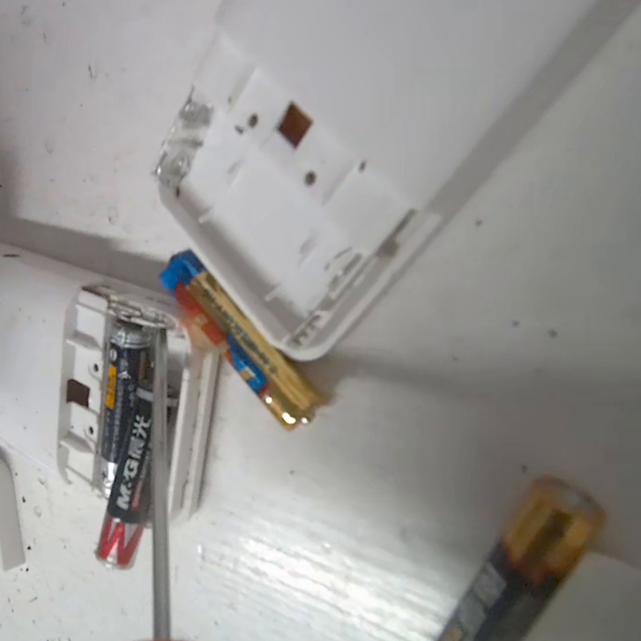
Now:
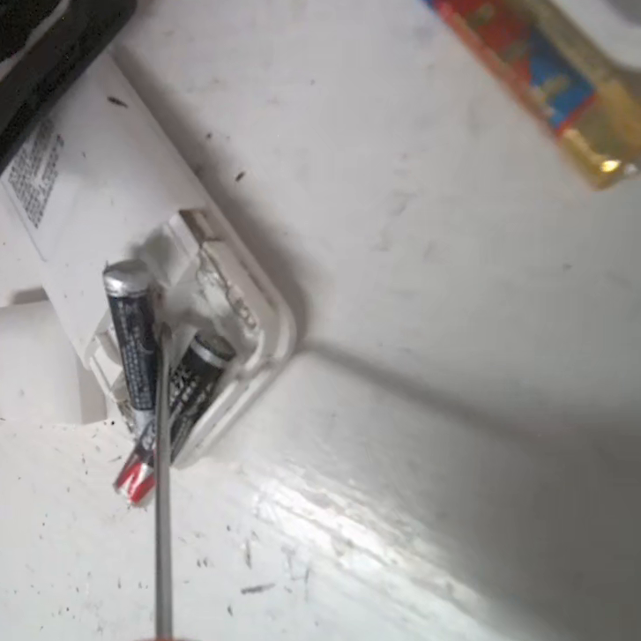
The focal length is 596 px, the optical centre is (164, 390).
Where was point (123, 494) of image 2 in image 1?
[43, 629]
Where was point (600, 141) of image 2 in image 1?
[276, 403]
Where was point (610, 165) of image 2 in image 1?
[284, 419]
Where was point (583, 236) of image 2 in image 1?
[292, 452]
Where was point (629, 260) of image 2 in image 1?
[318, 470]
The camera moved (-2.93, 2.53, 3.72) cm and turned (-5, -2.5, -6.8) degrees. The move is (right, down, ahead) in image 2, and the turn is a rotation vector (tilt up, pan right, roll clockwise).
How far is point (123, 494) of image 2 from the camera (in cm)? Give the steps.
Same point in image 1: (43, 629)
Lens distortion: small, but non-square pixels can throw off triangulation
Depth ~ 17.8 cm
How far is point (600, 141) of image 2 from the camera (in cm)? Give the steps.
Same point in image 1: (276, 403)
Lens distortion: small, but non-square pixels can throw off triangulation
Depth ~ 7.7 cm
